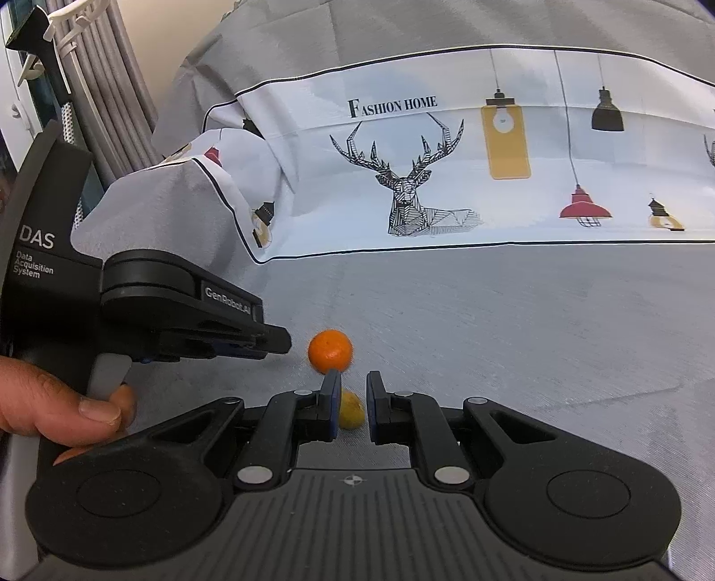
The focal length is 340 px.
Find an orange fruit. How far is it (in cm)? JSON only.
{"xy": [329, 351], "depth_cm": 28.0}
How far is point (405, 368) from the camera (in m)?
0.280
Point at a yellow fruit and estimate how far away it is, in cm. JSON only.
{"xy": [350, 410], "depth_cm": 24.0}
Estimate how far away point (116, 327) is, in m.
0.128
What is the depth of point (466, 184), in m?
0.436
